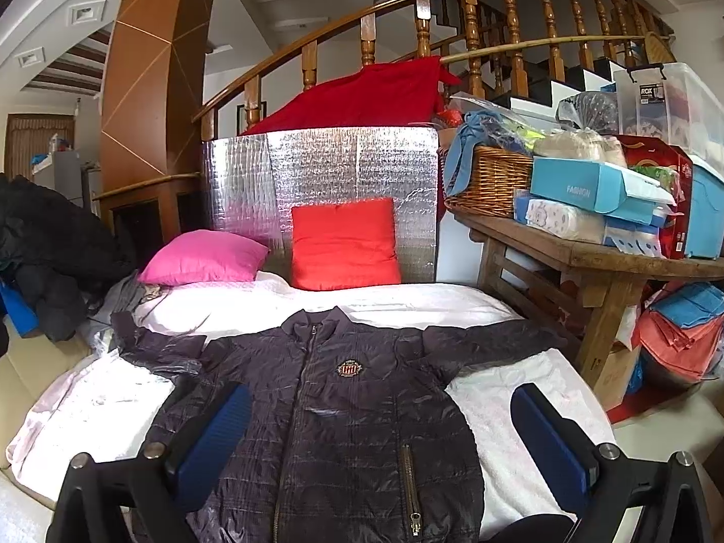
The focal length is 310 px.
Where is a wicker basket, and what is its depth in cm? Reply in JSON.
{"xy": [501, 173], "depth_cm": 88.5}
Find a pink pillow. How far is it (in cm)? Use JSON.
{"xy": [201, 255], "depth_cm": 86.1}
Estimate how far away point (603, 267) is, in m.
0.583
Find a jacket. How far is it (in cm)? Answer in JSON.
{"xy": [351, 485], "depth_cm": 37.5}
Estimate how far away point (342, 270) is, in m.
1.155
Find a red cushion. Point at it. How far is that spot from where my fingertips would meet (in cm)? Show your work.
Where the fingertips would meet: pixel (380, 376), depth ≈ 12.9 cm
Red cushion: pixel (342, 244), depth ≈ 121.1 cm
Forward = object depth − fingertip depth = 121.1 − 12.9 = 108.2 cm
Right of the fingertips ≈ -13.7 cm
Down from the fingertips ≈ -21.7 cm
Distance = √(forward² + right² + down²) = √(108.2² + (-13.7)² + (-21.7)²) = 111.2 cm
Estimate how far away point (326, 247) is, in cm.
120.1
